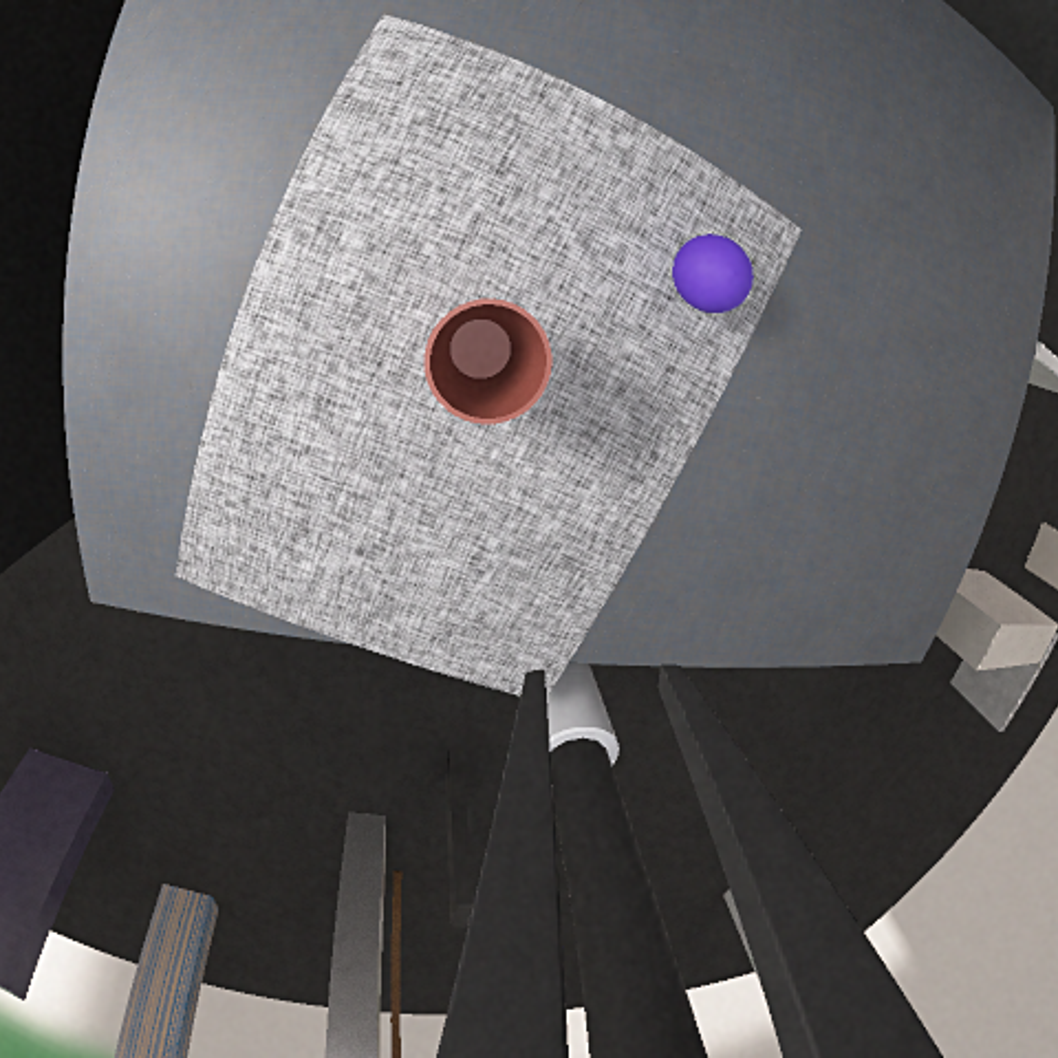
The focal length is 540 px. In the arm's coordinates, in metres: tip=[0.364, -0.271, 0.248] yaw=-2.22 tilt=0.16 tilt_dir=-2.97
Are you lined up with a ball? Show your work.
Ball: pixel (713, 274)
Going straight down, the gripper lands at: (494, 403)
Error right in the image: about 0.138 m
Error up in the image: about 0.095 m
Image right, in the arm's axes = (cos(yaw), sin(yaw)) = (cos(-2.22), sin(-2.22)) = (-0.605, -0.797)
Image up, in the arm's axes = (-sin(yaw), cos(yaw)) = (0.797, -0.605)
Move = error right * image right + error up * image up = 0.138 * (-0.605, -0.797) + 0.095 * (0.797, -0.605) = (-0.008, -0.167) m
Target = tip + move = (0.364, -0.271) + (-0.008, -0.167) = (0.356, -0.438) m
Distance to move = sqrt((-0.008)^2 + (-0.167)^2) = 0.167 m
Lined up (within 0.02 m)? 0.167 >= 0.02, so no
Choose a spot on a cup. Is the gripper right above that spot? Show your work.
Cup: pixel (488, 362)
Going straight down, the gripper lands at: (494, 403)
Error right in the image: about -0.004 m
Error up in the image: about 0.031 m
Image right, in the arm's axes = (cos(yaw), sin(yaw)) = (cos(-2.22), sin(-2.22)) = (-0.605, -0.797)
Image up, in the arm's axes = (-sin(yaw), cos(yaw)) = (0.797, -0.605)
Move = error right * image right + error up * image up = -0.004 * (-0.605, -0.797) + 0.031 * (0.797, -0.605) = (0.027, -0.016) m
Target = tip + move = (0.364, -0.271) + (0.027, -0.016) = (0.391, -0.287) m
Distance to move = sqrt(0.027^2 + (-0.016)^2) = 0.031 m
Lined up (within 0.02 m)? 0.031 >= 0.02, so no
